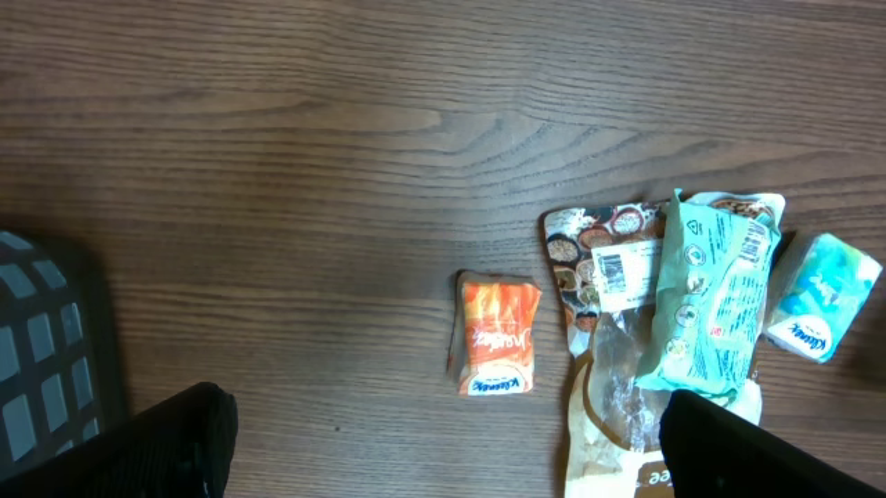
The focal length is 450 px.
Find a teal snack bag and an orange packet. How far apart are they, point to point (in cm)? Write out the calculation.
Teal snack bag: at (721, 230), depth ≈ 26.3 cm
Orange packet: at (490, 350), depth ≈ 27.5 cm
Gap in the image plane ≈ 15.3 cm
Depth gap = 27.5 - 26.3 = 1.2 cm
Distance = sqrt(gap in the image plane^2 + depth gap^2) = sqrt(15.3^2 + 1.2^2) = 15.3 cm
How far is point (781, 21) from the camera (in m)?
0.290
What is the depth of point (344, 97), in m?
0.280
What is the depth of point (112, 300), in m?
0.289
